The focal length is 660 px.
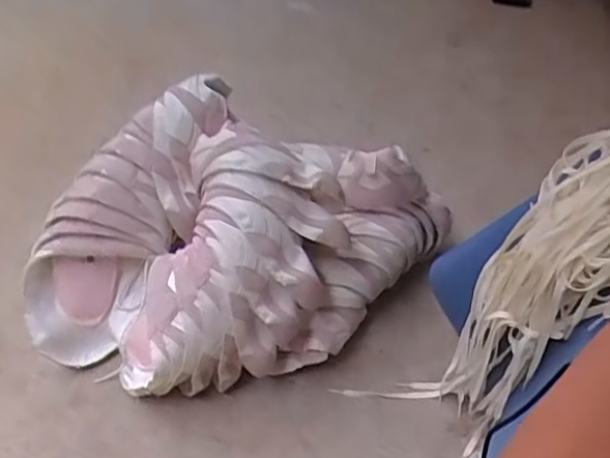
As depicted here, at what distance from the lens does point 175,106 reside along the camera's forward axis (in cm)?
97.8

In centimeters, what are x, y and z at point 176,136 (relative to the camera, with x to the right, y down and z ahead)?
(-18.6, -13.4, 97.3)

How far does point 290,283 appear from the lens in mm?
827

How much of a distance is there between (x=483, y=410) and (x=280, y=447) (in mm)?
262

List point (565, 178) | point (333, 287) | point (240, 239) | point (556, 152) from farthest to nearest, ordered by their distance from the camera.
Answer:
point (556, 152) → point (333, 287) → point (240, 239) → point (565, 178)

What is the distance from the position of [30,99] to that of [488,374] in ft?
4.86

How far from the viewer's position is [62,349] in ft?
3.11

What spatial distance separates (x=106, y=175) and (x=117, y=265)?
0.426ft

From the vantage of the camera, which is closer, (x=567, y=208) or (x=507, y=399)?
(x=567, y=208)

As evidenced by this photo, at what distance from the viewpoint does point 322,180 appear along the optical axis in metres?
0.87

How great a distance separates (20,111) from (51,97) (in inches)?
3.82

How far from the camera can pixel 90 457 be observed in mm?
858

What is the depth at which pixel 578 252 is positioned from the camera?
62.7 cm

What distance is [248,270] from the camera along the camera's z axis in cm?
81.8

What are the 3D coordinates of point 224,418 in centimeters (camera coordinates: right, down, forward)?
(-10.6, 24.9, 88.0)

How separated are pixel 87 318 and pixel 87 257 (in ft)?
0.28

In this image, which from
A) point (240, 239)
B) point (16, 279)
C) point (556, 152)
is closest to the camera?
point (240, 239)

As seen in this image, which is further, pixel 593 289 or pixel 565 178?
pixel 565 178

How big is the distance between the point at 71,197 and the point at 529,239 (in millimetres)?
627

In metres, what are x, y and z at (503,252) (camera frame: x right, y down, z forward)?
(0.230, 0.027, 0.756)

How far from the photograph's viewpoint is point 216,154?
0.88 metres

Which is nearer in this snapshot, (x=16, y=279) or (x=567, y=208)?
(x=567, y=208)

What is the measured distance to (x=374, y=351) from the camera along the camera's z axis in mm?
954
